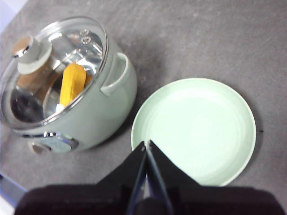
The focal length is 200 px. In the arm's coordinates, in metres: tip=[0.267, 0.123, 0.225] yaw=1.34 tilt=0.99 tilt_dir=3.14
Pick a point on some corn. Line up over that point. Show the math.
Corn: pixel (72, 83)
Spot straight below the gripper: (192, 199)
Error right in the picture ≈ -0.193 m
Error up in the picture ≈ 0.200 m
Picture right, in the arm's axes = (cos(yaw), sin(yaw)) = (cos(1.34), sin(1.34)) = (0.229, 0.973)
Picture up, in the arm's axes = (-sin(yaw), cos(yaw)) = (-0.973, 0.229)
Move = error right · picture right + error up · picture up = -0.193 · (0.229, 0.973) + 0.200 · (-0.973, 0.229) = (-0.239, -0.142) m
Goal = tip + move = (0.267, 0.123) + (-0.239, -0.142) = (0.028, -0.019) m
Distance to move = √((-0.239)² + (-0.142)²) = 0.278 m
Already lined up (within 0.02 m)? 0.278 ≥ 0.02, so no
